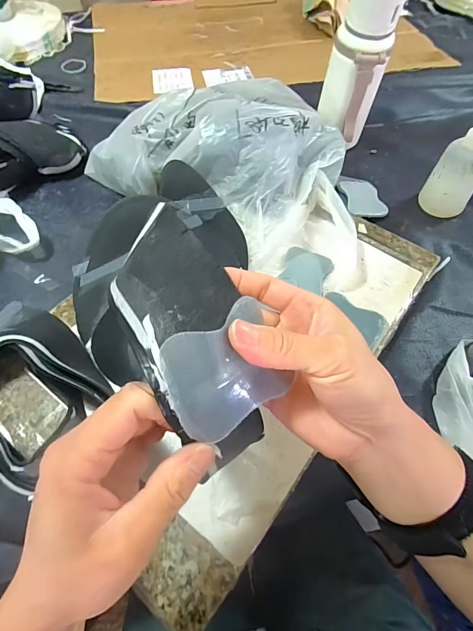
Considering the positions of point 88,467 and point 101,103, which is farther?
point 101,103

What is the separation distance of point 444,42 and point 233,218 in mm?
782

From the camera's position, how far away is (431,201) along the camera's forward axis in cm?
51.0

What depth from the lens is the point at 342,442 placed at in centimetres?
19.6

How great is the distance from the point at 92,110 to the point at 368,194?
0.513 metres

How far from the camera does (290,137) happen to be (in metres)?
0.456

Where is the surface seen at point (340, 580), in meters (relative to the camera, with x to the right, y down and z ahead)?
(0.120, 0.303, 0.408)

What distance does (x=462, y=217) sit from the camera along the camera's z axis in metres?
0.517

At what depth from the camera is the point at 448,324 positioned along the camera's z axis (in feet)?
1.428

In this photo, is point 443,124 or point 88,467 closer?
point 88,467

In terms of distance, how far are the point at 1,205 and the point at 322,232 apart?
0.427 meters

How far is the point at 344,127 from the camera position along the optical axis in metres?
0.549

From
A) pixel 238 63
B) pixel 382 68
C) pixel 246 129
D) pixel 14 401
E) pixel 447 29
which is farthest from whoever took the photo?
pixel 447 29

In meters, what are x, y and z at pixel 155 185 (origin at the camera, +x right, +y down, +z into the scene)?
(-0.113, -0.180, 0.493)

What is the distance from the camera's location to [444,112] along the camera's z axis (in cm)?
63.1

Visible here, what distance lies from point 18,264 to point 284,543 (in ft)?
1.601

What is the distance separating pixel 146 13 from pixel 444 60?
2.289 ft

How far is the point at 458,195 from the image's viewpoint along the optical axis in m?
0.489

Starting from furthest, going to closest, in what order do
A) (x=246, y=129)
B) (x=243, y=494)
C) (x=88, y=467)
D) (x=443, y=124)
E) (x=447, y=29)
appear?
1. (x=447, y=29)
2. (x=443, y=124)
3. (x=246, y=129)
4. (x=243, y=494)
5. (x=88, y=467)

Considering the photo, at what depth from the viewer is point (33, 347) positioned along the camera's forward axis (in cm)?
34.1

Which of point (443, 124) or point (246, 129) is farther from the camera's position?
point (443, 124)

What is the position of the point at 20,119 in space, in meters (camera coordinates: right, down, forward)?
(-0.324, -0.295, 0.534)

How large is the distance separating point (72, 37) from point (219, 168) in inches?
26.80
